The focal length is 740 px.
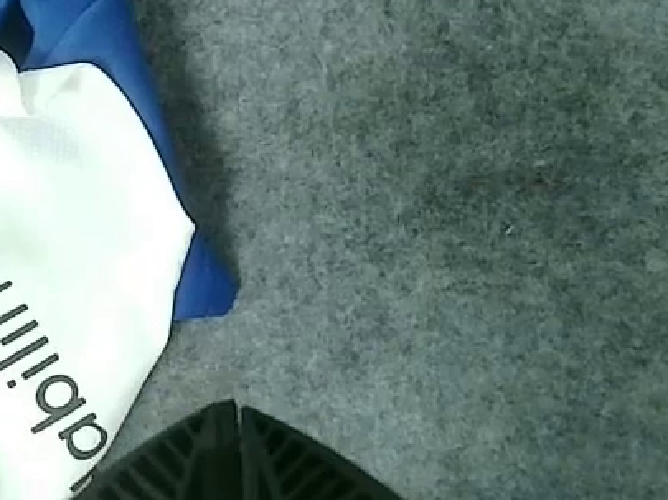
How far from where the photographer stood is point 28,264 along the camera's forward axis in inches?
8.42

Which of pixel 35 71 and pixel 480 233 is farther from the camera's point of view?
pixel 480 233

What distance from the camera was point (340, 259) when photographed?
25.1 cm

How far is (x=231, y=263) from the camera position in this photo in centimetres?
25.1

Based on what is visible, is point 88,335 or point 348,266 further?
point 348,266

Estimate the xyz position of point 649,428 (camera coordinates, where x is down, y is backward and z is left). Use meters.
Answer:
(0.058, -0.247, -0.102)

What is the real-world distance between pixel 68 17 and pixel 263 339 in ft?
0.379

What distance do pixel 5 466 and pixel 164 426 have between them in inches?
2.09

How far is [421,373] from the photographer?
249mm

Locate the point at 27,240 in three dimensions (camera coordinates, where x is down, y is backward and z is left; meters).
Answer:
(-0.003, -0.213, 0.090)

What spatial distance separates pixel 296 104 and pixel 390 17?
42 mm

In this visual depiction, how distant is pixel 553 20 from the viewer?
253mm

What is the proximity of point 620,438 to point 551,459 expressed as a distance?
0.075 ft

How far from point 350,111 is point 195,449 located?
6.47 inches

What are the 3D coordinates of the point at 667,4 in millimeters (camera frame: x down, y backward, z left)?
(-78, -252, -106)

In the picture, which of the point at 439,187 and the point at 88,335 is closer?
the point at 88,335

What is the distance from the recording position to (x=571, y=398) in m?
0.247

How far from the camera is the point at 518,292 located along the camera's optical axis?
0.818 ft

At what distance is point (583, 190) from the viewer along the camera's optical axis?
0.821 ft

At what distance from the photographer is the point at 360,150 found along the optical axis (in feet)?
0.828

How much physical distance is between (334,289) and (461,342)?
46mm
